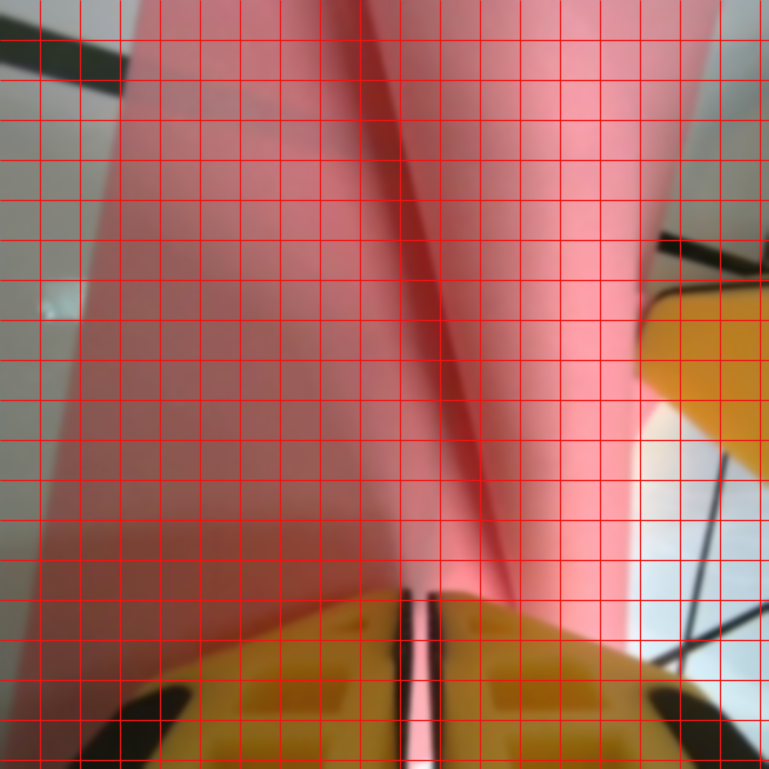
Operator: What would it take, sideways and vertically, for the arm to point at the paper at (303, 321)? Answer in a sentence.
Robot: Lining the jaws up with the paper at (303, 321) requires a translation of 1.5 centimetres to the left and 4.5 centimetres up.
